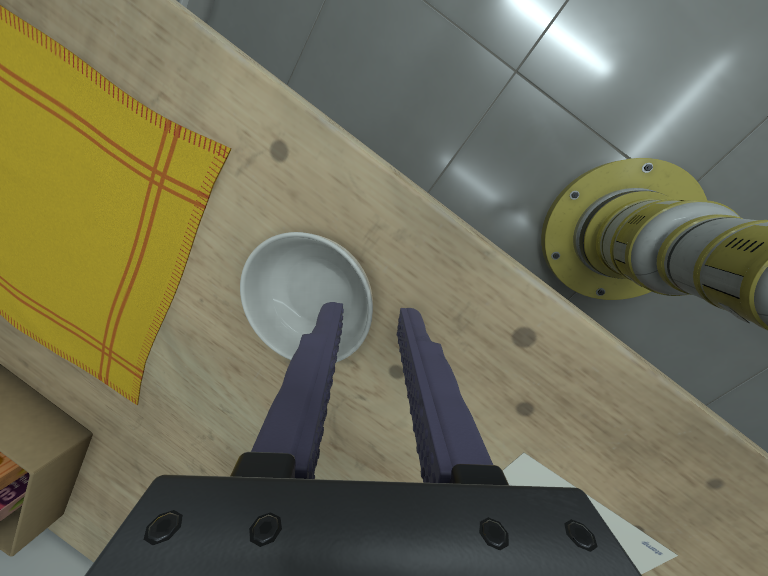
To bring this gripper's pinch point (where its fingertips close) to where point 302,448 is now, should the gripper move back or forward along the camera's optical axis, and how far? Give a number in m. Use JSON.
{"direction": "back", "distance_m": 0.093}

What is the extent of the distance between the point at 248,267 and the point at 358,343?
0.263 feet

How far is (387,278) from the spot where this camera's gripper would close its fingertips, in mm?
37

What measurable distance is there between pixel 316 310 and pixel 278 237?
5.8 cm

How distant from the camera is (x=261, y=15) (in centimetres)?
97.4

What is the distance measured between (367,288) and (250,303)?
81 mm

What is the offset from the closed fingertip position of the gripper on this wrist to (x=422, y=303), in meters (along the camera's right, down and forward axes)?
(0.032, -0.007, 0.027)

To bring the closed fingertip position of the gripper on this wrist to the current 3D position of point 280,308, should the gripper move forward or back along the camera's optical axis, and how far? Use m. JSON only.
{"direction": "forward", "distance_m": 0.039}

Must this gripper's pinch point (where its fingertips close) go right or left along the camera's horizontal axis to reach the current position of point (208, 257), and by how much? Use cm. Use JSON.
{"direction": "left", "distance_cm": 12.1}

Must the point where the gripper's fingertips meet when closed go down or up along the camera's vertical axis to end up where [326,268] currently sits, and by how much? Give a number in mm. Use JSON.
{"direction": "up", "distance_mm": 30}

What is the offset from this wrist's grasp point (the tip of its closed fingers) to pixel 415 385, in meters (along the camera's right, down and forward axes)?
(0.019, 0.018, -0.059)

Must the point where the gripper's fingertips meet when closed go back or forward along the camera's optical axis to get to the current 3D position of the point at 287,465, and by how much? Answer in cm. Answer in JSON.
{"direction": "back", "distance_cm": 10.1}

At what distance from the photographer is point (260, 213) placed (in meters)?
0.200

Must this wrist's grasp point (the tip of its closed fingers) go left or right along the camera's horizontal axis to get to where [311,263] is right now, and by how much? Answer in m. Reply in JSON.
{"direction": "left", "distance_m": 0.039}

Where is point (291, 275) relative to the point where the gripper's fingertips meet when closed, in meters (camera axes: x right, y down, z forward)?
(-0.054, -0.026, 0.033)

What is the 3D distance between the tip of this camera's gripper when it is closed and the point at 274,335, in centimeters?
7.4

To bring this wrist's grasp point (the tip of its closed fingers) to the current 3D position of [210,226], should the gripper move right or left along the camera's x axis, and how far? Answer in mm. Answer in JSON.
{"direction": "left", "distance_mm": 115}

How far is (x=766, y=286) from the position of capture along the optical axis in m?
0.410

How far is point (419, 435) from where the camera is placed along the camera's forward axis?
9.3 centimetres

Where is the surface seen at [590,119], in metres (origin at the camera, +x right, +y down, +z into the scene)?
(0.597, -0.487, 0.868)
